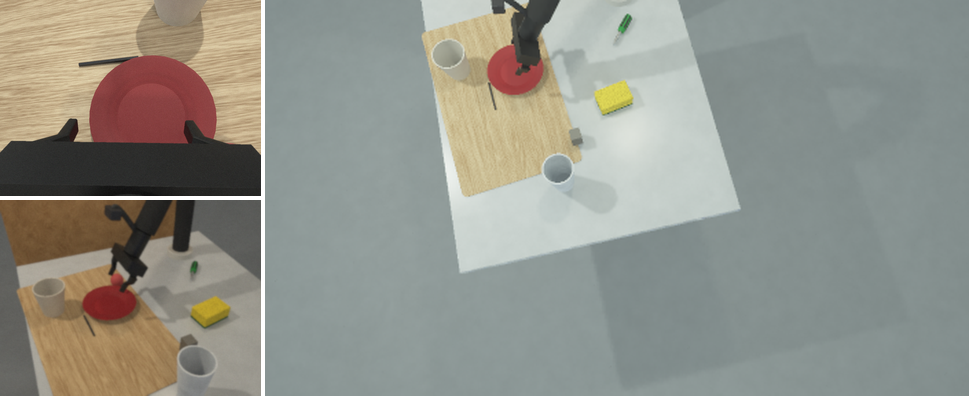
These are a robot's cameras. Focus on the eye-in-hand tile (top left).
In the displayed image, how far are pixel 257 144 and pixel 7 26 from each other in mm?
377

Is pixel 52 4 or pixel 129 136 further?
pixel 52 4

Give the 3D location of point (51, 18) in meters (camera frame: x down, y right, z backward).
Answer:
(-0.116, -0.117, -0.294)

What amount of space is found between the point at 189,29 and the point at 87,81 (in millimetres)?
153

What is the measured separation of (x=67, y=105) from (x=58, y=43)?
0.092 meters

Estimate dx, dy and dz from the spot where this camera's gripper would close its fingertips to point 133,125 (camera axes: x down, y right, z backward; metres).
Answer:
(0.011, 0.003, -0.082)

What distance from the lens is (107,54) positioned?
273 mm

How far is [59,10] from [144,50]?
0.142m

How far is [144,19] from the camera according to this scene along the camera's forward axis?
10.82 inches

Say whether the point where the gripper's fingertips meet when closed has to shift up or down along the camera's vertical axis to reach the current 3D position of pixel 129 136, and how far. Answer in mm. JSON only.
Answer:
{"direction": "down", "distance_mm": 24}

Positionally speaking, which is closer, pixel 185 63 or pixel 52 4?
pixel 185 63

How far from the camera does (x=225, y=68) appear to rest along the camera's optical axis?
0.819 ft

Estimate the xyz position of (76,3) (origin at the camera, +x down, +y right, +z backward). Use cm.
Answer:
(-13.9, -7.9, -29.3)

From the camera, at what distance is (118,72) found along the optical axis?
251mm

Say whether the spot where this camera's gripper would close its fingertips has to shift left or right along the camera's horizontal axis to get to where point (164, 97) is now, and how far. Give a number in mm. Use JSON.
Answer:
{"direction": "right", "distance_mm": 42}

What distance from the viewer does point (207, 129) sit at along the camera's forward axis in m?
0.226

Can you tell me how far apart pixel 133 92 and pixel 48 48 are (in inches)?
5.54

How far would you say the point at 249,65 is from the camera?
0.247 meters

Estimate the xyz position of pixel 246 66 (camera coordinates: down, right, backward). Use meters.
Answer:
(-0.040, 0.143, -0.247)

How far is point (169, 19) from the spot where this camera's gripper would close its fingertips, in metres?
0.157

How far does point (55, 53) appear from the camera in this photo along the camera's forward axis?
0.283m

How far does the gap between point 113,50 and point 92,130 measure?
0.364 feet

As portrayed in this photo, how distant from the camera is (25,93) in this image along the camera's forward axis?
0.913ft

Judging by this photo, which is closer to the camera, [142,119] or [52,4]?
[142,119]

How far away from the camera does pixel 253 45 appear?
0.821 ft
